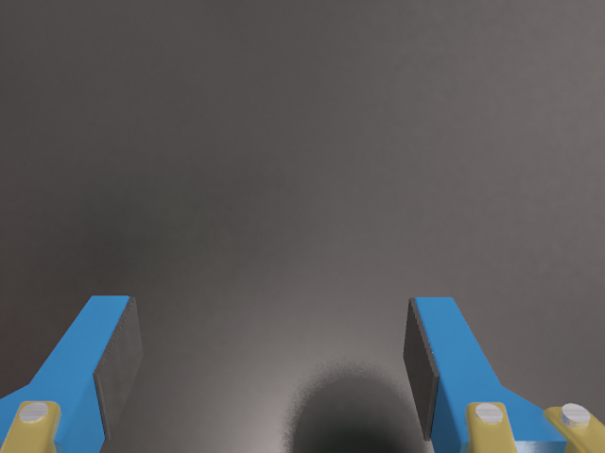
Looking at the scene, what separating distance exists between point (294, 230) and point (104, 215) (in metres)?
0.065

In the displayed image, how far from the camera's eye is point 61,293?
18.9cm

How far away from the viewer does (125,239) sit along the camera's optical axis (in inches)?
7.53

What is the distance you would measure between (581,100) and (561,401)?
0.441ft

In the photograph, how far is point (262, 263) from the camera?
0.207m

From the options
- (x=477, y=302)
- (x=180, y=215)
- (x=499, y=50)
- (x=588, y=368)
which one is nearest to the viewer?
(x=180, y=215)

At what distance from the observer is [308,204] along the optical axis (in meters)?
0.207

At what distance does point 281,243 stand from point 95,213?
0.064 meters

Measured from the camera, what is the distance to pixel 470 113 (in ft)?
0.717

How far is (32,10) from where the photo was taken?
0.559 ft

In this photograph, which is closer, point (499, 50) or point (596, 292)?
point (499, 50)

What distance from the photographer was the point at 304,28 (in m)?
0.194

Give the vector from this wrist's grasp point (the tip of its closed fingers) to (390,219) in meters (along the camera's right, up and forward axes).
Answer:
(0.041, 0.028, 0.077)

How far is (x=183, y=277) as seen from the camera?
0.200 metres

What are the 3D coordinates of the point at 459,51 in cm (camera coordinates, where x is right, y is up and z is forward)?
(5.8, 6.5, 21.2)

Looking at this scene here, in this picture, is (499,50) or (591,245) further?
(591,245)

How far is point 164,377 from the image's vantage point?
20.5 centimetres

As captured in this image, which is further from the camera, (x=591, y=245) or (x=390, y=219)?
(x=591, y=245)

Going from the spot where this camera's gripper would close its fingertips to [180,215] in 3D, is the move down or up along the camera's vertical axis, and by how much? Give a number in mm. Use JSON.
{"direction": "up", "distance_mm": 29}

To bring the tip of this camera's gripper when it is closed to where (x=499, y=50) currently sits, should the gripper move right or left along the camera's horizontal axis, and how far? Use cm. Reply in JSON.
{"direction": "right", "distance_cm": 8.2}

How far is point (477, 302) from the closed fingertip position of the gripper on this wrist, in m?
0.125

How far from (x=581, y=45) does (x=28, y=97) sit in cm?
20.3

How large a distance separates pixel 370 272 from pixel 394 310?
20mm

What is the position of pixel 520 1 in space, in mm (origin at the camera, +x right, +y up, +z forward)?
(82, 85, 215)

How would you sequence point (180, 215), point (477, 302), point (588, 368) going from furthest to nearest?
point (588, 368) → point (477, 302) → point (180, 215)

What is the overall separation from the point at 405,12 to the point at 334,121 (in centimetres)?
4.6

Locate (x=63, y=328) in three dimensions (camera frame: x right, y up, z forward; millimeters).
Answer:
(-80, -34, 191)
